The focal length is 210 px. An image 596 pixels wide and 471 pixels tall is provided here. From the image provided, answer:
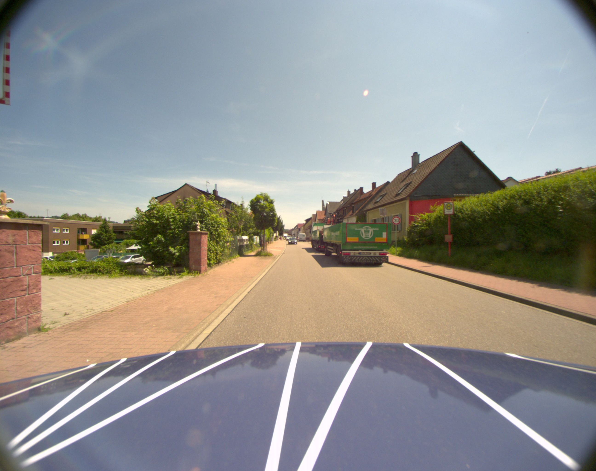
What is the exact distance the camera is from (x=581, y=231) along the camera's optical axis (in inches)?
229

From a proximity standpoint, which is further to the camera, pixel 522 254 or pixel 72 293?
pixel 522 254

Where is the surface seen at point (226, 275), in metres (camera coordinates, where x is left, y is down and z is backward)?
(3.17, 1.62, -9.12)

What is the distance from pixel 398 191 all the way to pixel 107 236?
2718 inches

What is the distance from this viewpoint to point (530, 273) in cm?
653

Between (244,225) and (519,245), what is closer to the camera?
(519,245)

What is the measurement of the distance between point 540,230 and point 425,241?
6.25 meters

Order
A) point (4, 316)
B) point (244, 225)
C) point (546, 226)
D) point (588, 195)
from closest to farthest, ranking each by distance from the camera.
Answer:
point (4, 316) < point (588, 195) < point (546, 226) < point (244, 225)

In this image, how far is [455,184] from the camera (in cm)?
1819

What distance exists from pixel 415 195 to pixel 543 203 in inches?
466

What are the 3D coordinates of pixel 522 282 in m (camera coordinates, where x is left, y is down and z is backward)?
(-7.01, 1.39, -6.57)

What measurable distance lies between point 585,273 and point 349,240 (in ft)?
22.0

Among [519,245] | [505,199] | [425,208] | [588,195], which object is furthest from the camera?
[425,208]

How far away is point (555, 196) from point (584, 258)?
6.61 ft

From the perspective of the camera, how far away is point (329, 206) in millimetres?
47434

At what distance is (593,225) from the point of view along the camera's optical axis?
549 centimetres

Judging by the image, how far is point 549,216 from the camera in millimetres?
6485

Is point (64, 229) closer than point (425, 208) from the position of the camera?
No

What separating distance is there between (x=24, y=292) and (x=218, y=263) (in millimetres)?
7579

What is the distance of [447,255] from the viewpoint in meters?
10.2

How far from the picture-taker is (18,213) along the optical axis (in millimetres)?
79225

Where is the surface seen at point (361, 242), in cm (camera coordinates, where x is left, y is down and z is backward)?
(-288, 24, -968)

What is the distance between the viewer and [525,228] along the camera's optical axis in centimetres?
728
